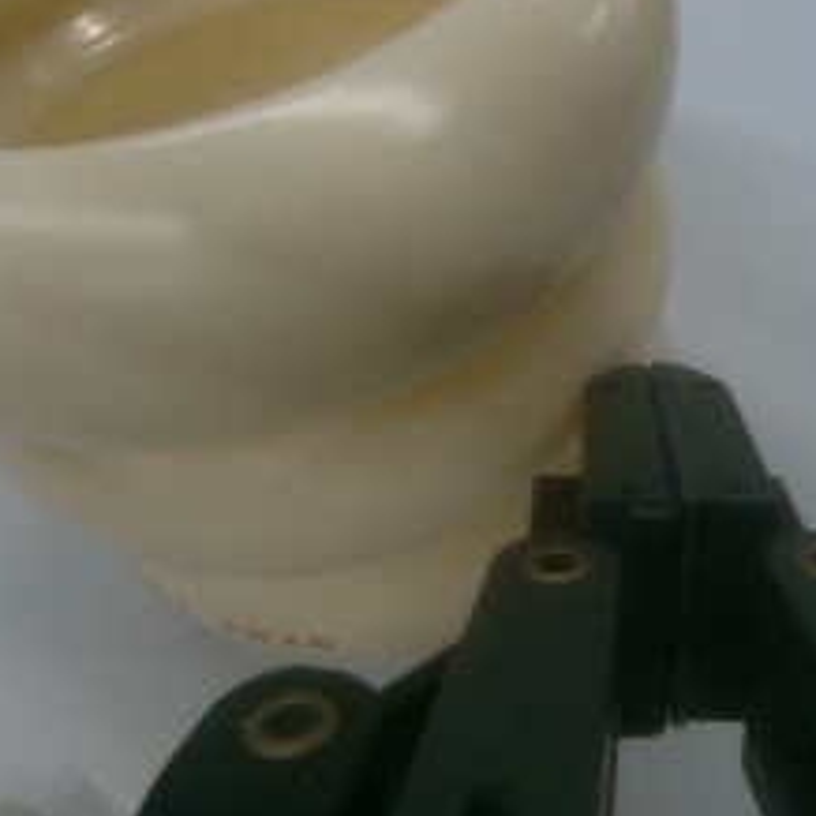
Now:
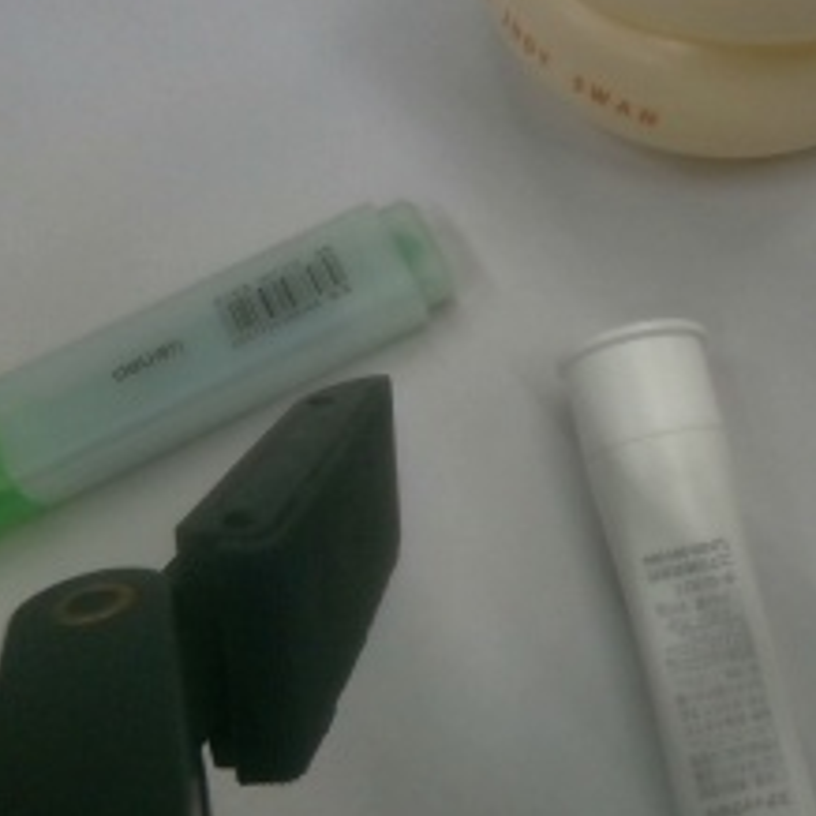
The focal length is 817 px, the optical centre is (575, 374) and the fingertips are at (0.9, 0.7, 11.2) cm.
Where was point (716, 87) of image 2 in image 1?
[386, 593]
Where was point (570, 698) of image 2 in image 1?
out of view
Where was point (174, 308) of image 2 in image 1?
out of view
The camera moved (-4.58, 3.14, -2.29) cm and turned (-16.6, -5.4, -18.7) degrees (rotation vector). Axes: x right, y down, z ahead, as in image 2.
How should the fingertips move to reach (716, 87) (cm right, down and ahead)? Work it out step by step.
Same point in image 1: (386, 593)
Lens distortion: small
Without the rotation = (386, 593) rotated by (16.6, 5.4, 18.7) degrees = (449, 297)
Disparity in x = 449 - 716 = -267 px
Pixels from centre = 449 - 575 = -126 px
Depth = (focal length · move right - pixels from centre · move ahead) / disparity = (817 · (-4.58) - (-126) · (-2.29)) / (-267) = (-3741.86 - 288.54) / (-267) = -4030.4 / (-267) = 15.1 cm
Right of the camera = (x - centre x) · depth / focal length = (716 - 575) · 15.1 / 817 = 2.6 cm
Down from the camera = (y - centre y) · depth / focal length = (87 - 374) · 15.1 / 817 = -5.3 cm
Offset = (right, down, depth) - fingertips = (2.6, -5.3, 15.1) - (0.9, 0.7, 11.2) = (1.7, -6.0, 3.9) cm
Between the fingers? no
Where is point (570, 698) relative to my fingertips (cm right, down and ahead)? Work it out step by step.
Same point in image 1: out of view, so can't triangulate
Depth by eye ≈ 13.6 cm
Right of the camera = (x - centre x) · depth / focal length = (570 - 575) · 13.6 / 817 = -0.1 cm
Down from the camera = (y - centre y) · depth / focal length = (698 - 374) · 13.6 / 817 = 5.4 cm
Offset = (right, down, depth) - fingertips = (-0.1, 5.4, 13.6) - (0.9, 0.7, 11.2) = (-1.0, 4.7, 2.4) cm
Between the fingers? no
